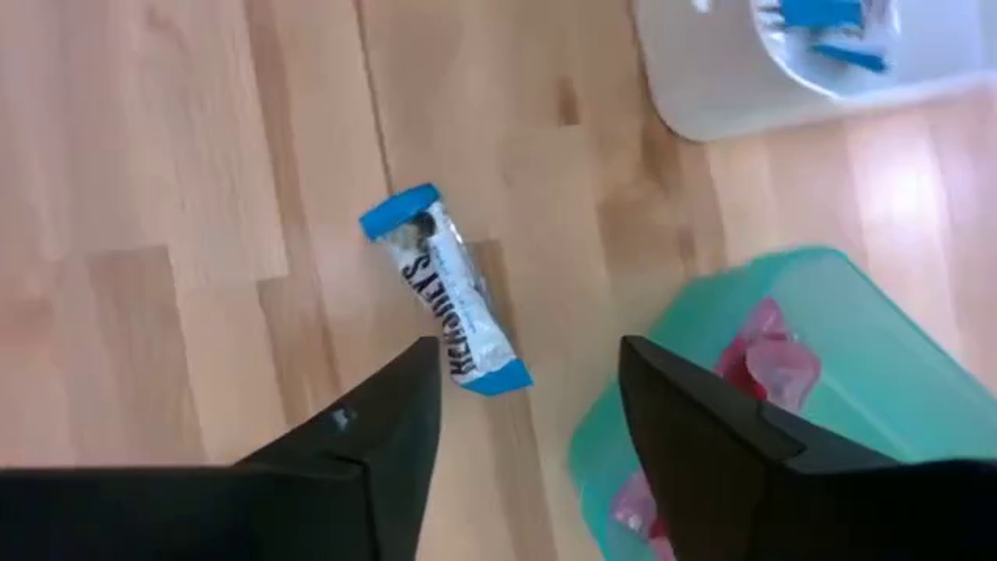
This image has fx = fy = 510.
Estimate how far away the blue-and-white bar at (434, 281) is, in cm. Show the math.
Physical size ≈ 9.0 cm
Endpoints: (392, 195), (491, 394)
Apparent size = √((491 - 392)² + (394 - 195)²) = 222 px
Depth = focal length · physical size / apparent size = 510 · 9.0 / 222 = 20.7 cm
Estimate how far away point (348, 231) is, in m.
0.21
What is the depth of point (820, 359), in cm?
22.2
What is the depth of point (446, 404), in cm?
21.2
